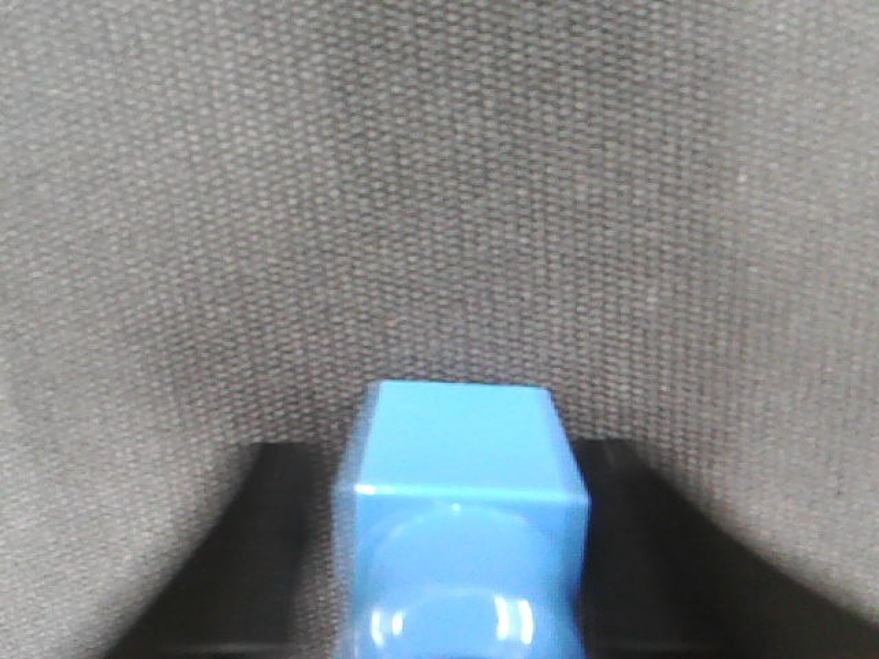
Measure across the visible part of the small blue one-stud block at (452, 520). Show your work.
Real size ~ 3.1 cm
Endpoints: (335, 520), (587, 520)
Apparent size = 587 - 335 = 252 px
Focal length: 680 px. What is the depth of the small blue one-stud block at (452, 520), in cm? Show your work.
Distance from the camera = focal length * real size / apparent size = 680 * 3.1 / 252 = 8.4 cm
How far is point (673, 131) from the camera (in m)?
0.111
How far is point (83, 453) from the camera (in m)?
0.132
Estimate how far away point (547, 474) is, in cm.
8.7
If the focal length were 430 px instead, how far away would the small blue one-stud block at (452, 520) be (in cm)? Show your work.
Distance from the camera = focal length * real size / apparent size = 430 * 3.1 / 252 = 5.3 cm
